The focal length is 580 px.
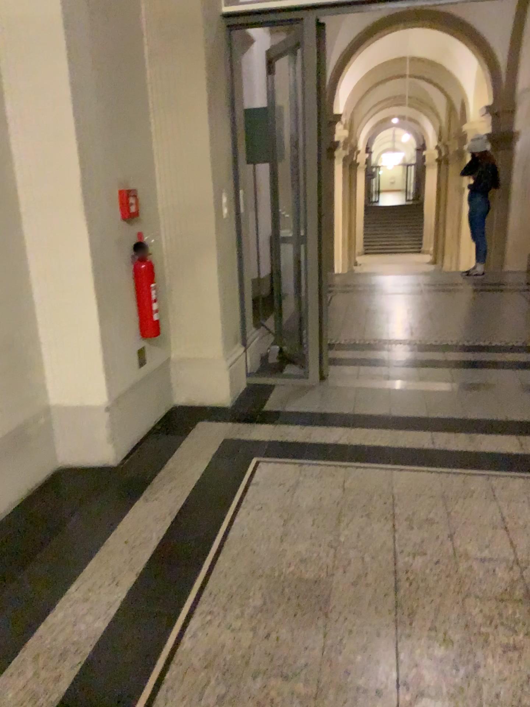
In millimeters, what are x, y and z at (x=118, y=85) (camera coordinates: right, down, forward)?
(-681, -1221, 2738)

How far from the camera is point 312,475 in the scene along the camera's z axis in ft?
8.48

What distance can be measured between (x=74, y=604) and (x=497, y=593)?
1311mm

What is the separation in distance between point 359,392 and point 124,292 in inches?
61.7

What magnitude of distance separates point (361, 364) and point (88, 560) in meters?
2.54

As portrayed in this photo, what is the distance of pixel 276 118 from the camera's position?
436 centimetres

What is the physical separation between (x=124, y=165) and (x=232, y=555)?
6.16 ft

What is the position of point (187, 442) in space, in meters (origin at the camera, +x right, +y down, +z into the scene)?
(-0.39, 0.49, 2.96)

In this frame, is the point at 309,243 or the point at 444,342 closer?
the point at 309,243

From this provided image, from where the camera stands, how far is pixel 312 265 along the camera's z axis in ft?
12.3

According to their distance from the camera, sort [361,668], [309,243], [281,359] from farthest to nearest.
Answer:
[281,359], [309,243], [361,668]

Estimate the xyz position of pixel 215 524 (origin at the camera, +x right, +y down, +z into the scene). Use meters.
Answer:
(-0.19, 0.68, 2.23)

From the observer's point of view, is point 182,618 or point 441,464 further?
point 441,464

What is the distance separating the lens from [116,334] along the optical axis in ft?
9.12

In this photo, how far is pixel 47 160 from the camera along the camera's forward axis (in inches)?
95.6

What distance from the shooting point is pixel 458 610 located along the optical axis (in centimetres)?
174

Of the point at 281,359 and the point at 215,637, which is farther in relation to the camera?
the point at 281,359

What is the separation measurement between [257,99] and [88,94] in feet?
6.53

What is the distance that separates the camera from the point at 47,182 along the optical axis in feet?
8.03

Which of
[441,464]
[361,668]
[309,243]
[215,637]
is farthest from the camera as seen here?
[309,243]

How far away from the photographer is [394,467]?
8.66 ft

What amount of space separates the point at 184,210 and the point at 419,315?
2503mm

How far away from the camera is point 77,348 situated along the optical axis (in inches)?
104
